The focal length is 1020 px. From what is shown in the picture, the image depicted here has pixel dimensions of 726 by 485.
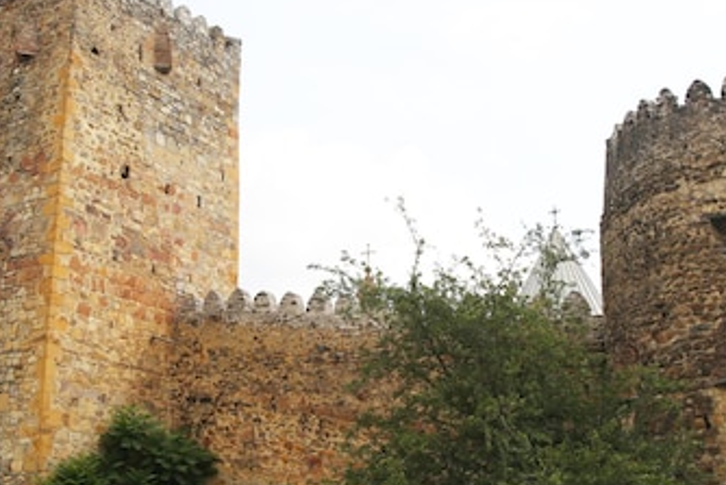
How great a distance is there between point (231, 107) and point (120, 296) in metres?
4.82

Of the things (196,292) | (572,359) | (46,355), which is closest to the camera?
(572,359)

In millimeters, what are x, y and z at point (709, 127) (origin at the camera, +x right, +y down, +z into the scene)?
(4319, -1429, 12780)

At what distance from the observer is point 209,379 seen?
53.6 feet

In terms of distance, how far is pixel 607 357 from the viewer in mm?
13063

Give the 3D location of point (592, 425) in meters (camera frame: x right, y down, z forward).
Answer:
(2.56, 2.04, 11.29)

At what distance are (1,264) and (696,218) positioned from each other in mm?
10209

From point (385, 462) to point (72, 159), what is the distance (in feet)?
25.3

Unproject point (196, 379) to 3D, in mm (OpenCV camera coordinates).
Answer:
(-2690, 2219, 16463)

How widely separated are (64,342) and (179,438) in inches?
91.8

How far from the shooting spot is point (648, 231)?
13.0 metres

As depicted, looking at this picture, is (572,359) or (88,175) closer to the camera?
(572,359)

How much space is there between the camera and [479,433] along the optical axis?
35.8 ft

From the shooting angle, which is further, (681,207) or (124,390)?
(124,390)

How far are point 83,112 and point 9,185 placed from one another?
1.64 meters

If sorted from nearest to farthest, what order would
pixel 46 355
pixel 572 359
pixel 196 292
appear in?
pixel 572 359, pixel 46 355, pixel 196 292

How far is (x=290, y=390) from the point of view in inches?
614

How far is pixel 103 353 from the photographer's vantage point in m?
15.7

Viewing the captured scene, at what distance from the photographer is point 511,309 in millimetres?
11524

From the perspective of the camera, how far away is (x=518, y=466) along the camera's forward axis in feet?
34.7

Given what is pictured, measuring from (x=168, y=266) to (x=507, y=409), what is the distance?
818 cm

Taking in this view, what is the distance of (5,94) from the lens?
1684cm
